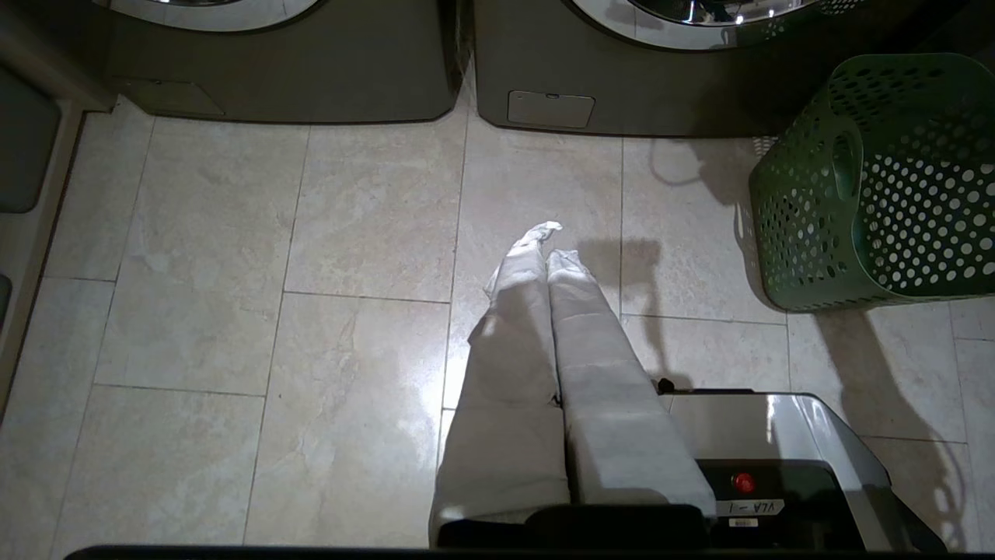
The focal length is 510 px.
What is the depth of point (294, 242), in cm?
105.7
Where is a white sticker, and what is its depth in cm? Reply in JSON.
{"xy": [737, 522], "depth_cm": 69.9}
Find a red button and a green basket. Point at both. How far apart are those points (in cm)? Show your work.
Red button: pixel (744, 483), depth: about 70.0 cm
Green basket: pixel (824, 193), depth: about 78.7 cm
Offset across the image: about 45.2 cm
Depth offset = 78.7 - 70.0 = 8.7 cm
Total distance = sqrt(offset across the image^2 + depth offset^2) = sqrt(45.2^2 + 8.7^2) = 46.0 cm
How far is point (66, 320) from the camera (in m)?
1.025
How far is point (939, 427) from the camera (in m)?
0.975
